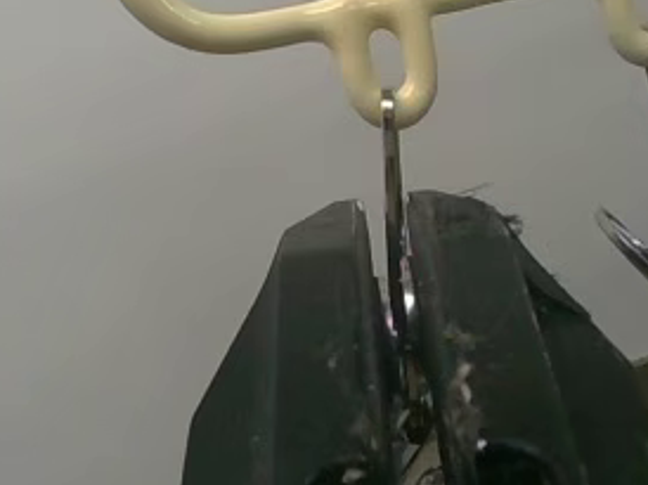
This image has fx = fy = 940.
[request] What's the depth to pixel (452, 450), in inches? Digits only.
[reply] 2.7
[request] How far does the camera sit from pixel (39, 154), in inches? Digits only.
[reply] 30.8
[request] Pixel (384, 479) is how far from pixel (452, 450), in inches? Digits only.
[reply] 0.2
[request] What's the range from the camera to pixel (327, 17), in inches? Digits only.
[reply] 4.5
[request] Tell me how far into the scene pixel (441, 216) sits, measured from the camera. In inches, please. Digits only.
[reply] 3.6
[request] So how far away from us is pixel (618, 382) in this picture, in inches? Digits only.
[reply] 2.9
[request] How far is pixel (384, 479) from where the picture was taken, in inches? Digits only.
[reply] 2.6
